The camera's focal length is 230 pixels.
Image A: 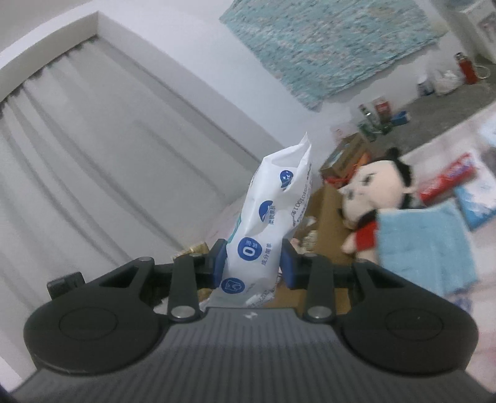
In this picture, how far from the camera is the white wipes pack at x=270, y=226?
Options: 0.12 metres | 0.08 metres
0.12 metres
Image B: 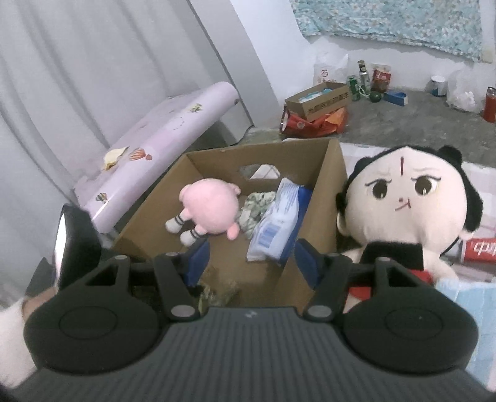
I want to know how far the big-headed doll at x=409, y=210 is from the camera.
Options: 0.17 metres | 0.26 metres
0.17 metres
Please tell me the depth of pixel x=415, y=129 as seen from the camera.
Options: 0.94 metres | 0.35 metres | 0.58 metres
0.94 metres
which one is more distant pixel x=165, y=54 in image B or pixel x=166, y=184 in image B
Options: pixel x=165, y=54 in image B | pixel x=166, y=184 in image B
pixel x=165, y=54 in image B
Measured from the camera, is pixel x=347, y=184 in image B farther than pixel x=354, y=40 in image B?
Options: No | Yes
No
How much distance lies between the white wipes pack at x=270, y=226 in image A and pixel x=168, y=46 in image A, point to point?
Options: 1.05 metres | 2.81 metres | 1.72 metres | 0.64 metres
1.72 metres
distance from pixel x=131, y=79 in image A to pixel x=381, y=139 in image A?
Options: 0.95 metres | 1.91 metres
1.91 metres
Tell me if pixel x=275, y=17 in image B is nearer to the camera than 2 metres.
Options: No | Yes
Yes
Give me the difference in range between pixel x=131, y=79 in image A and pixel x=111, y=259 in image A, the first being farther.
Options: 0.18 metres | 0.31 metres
0.31 metres
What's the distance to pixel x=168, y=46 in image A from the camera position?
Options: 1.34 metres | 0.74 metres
1.34 metres
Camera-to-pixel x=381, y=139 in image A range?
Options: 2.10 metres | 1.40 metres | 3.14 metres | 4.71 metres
1.40 metres
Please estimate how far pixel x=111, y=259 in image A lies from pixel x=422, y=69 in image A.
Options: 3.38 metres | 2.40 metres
2.40 metres
